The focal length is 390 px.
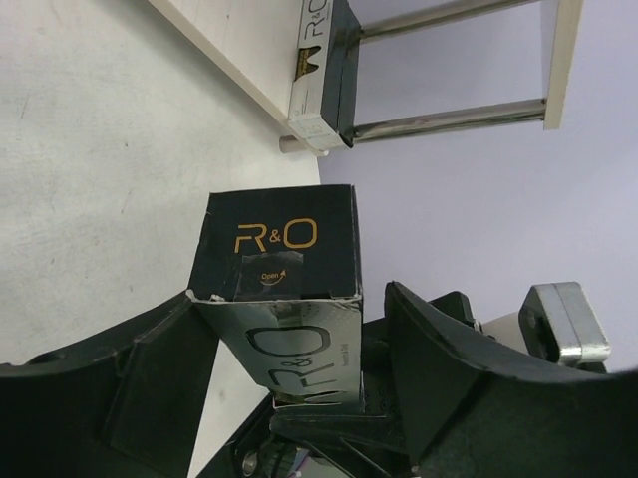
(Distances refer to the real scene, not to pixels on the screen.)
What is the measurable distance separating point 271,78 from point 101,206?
0.227m

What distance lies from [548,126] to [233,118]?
352mm

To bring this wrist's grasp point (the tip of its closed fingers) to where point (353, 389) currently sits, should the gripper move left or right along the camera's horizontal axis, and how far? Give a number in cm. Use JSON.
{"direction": "right", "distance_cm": 2.1}

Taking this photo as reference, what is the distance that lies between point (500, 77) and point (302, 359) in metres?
0.580

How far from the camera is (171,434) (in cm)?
9.7

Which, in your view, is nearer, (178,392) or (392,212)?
(178,392)

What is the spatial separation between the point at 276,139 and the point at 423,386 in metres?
0.503

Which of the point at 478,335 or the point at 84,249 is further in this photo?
the point at 84,249

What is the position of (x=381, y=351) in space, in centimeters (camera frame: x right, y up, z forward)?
(4.0, -6.7, 24.4)

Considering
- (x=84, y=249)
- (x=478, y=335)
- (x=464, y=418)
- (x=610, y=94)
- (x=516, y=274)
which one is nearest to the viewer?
(x=464, y=418)

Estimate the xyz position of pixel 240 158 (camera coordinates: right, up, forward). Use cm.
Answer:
(-9.4, 10.4, 48.3)

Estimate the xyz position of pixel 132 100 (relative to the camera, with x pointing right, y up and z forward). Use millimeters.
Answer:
(-164, 128, 346)

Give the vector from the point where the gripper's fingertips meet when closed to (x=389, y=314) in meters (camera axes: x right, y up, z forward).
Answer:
(0.031, -0.008, -0.011)

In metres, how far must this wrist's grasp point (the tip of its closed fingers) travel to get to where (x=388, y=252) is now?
0.587

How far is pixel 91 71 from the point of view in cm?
31.2

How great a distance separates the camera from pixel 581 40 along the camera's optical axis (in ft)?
1.695

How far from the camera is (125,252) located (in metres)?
0.339

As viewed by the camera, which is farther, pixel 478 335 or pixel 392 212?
pixel 392 212

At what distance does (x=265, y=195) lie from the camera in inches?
4.91

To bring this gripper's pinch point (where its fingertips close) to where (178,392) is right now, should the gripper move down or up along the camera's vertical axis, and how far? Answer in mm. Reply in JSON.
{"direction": "down", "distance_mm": 22}

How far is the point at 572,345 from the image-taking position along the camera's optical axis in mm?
185

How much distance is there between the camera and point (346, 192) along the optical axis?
4.81 inches

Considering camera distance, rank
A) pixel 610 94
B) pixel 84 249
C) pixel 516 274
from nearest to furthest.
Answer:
pixel 84 249, pixel 610 94, pixel 516 274

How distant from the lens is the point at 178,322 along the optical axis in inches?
4.01

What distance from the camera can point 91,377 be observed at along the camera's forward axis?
6.3cm

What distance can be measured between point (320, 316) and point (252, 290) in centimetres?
2.0

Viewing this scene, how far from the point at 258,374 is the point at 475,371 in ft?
0.373
